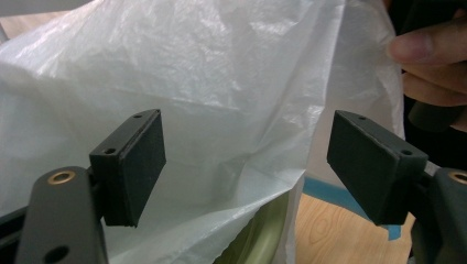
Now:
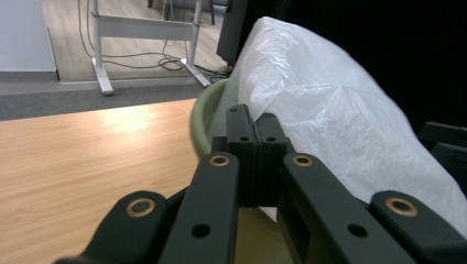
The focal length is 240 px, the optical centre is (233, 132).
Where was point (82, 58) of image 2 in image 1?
out of view
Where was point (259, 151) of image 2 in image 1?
moved
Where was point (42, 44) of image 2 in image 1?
out of view
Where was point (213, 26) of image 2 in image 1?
out of view
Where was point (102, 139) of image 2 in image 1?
out of view
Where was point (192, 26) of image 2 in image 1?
out of view
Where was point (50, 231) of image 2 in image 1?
out of view
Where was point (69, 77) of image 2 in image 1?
out of view
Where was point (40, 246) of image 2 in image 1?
out of view
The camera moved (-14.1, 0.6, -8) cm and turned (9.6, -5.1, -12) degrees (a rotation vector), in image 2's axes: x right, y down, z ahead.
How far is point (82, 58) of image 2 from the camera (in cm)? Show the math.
Same point in image 1: out of view, so can't triangulate
Depth by eye ≈ 181.8 cm
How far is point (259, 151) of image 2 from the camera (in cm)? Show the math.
Same point in image 1: it moved, so can't triangulate
Depth by eye ≈ 8.7 cm
